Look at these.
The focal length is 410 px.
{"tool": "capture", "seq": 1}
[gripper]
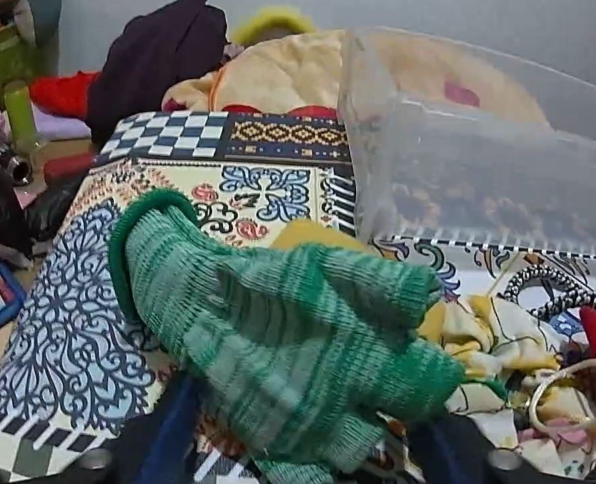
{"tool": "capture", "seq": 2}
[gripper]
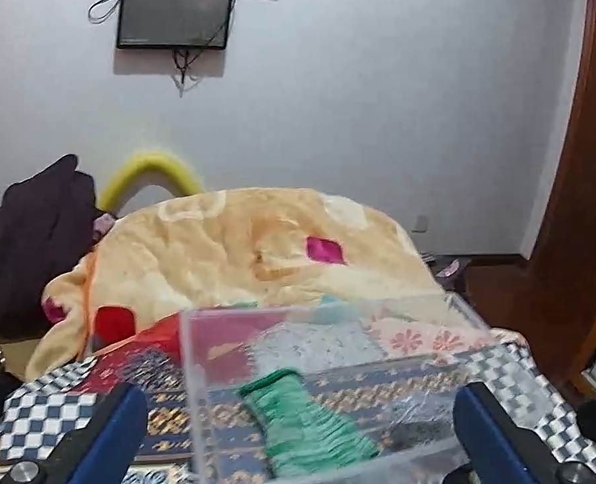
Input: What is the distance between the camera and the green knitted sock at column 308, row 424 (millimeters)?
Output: Its depth is about 275 mm.
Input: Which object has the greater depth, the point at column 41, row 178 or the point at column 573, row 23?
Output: The point at column 573, row 23 sits farther back.
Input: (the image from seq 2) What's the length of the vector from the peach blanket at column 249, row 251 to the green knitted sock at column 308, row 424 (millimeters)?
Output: Roughly 559 mm in a straight line.
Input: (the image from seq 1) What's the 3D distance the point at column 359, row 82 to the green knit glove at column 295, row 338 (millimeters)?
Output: Roughly 162 mm in a straight line.
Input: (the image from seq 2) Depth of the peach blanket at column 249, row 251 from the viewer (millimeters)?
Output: 812 mm.
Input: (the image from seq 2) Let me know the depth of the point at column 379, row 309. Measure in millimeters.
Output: That's 354 mm.
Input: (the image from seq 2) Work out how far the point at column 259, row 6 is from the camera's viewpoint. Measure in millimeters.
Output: 1358 mm, roughly.
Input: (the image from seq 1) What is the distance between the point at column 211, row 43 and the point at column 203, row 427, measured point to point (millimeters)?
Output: I'd say 843 mm.
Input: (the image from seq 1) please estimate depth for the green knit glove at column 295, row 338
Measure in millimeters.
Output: About 100 mm.
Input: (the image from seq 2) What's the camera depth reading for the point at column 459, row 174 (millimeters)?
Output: The depth is 1954 mm.
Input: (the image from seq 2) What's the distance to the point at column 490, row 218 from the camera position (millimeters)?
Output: The camera is 2154 mm from the point at column 490, row 218.
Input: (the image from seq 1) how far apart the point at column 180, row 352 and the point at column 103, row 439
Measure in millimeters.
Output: Straight line: 45 mm.
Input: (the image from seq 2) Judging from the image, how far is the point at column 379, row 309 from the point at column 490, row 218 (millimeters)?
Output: 2079 mm
